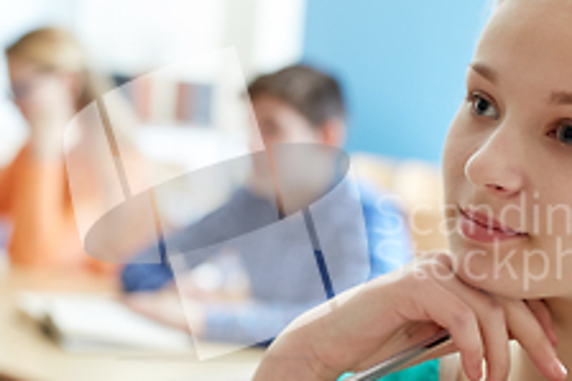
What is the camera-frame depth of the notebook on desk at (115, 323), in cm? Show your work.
Edges: (18, 298), (191, 350)
True span across the view ≈ 30.8 cm
Apparent span = √((191 - 18)² + (350 - 298)²) = 181 px
Focal length ≈ 990 px
Distance from the camera = focal length × true span / apparent span = 990 × 30.8 / 181 = 168.5 cm
